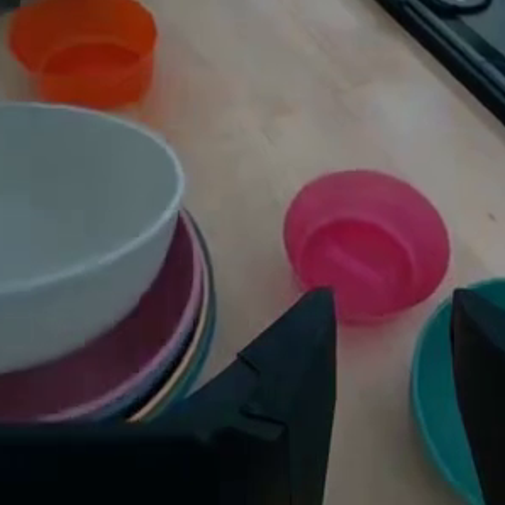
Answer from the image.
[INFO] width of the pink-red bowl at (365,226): 114 mm
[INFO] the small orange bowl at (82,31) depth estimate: 509 mm
